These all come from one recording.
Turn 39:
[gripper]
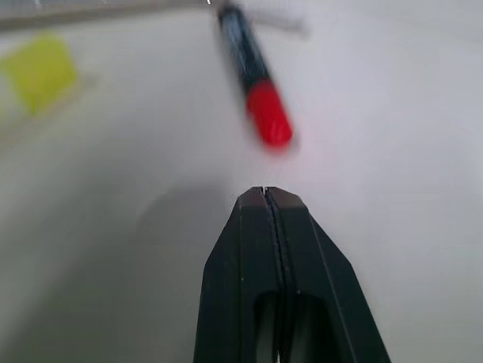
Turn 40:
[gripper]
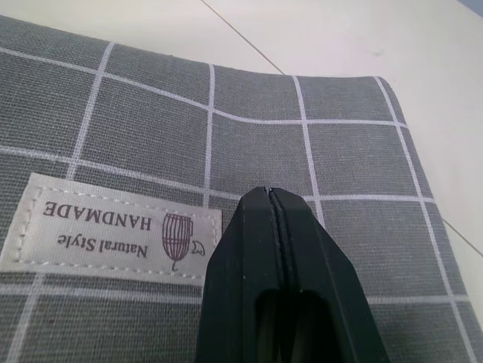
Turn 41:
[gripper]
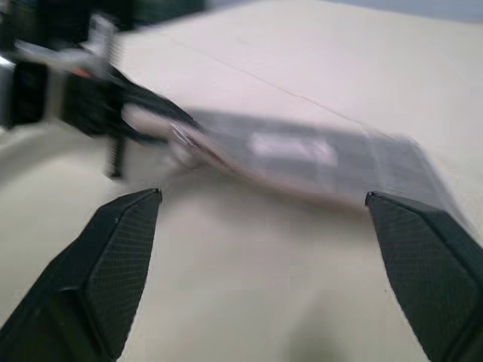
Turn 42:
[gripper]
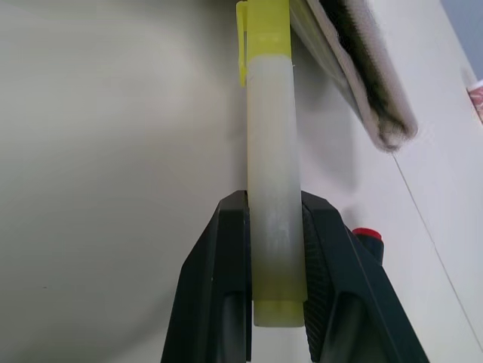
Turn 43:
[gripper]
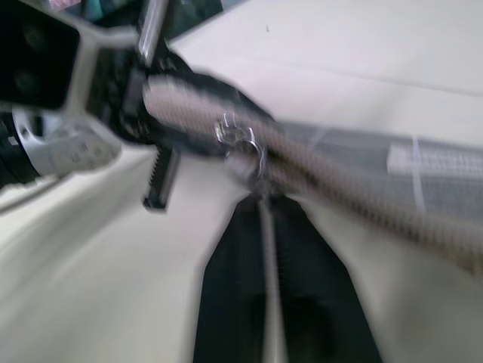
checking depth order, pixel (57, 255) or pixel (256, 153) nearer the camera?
Pixel (256, 153).
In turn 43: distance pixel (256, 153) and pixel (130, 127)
77 mm.
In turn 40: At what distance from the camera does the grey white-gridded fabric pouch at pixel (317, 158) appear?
122 mm.
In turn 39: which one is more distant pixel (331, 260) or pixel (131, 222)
Pixel (131, 222).
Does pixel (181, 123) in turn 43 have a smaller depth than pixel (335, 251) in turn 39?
Nope.
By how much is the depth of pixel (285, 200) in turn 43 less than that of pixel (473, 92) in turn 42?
411 mm.
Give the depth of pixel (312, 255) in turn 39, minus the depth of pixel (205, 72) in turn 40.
-67 mm.
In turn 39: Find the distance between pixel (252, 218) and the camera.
72 mm.
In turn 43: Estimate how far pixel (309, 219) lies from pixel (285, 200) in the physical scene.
8 mm.
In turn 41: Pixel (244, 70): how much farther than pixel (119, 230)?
352 mm.
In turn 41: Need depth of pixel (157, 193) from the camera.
98 mm.
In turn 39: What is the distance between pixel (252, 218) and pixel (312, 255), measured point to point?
16 mm.
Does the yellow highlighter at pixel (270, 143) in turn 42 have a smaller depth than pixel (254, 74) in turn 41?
Yep.
